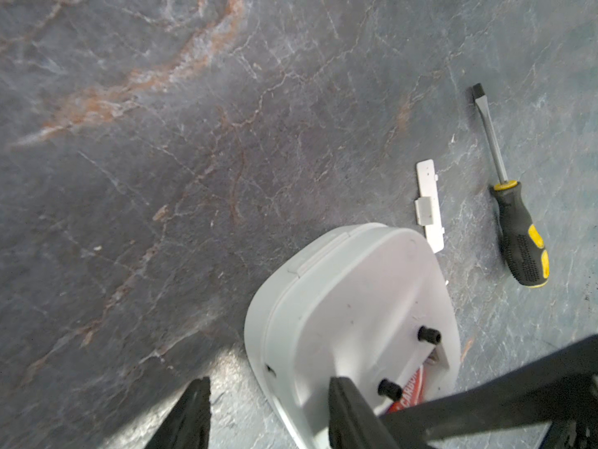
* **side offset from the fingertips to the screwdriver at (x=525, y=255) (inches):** 8 to the right
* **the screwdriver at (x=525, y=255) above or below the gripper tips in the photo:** above
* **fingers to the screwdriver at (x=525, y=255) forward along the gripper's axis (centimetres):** 13
